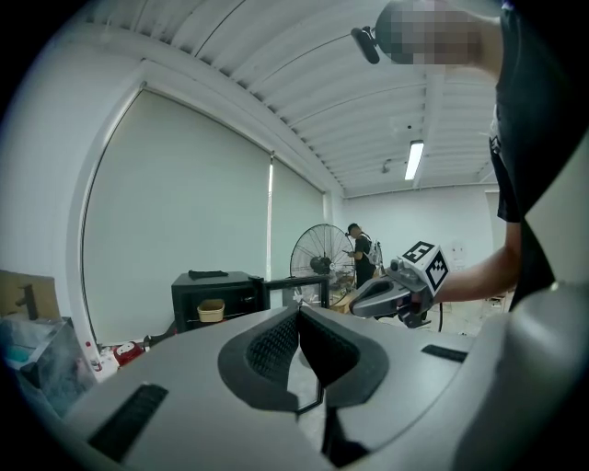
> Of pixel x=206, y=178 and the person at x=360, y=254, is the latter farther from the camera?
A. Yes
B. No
A
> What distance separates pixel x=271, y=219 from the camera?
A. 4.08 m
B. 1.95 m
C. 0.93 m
B
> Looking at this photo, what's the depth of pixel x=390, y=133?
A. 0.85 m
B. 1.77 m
B
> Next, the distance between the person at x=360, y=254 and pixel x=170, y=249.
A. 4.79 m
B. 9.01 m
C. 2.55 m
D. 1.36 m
C
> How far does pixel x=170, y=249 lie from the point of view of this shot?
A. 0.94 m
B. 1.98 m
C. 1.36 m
A
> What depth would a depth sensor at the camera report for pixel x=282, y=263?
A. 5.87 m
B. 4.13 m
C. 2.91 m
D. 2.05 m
D
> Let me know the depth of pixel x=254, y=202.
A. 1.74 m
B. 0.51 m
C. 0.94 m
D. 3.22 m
A
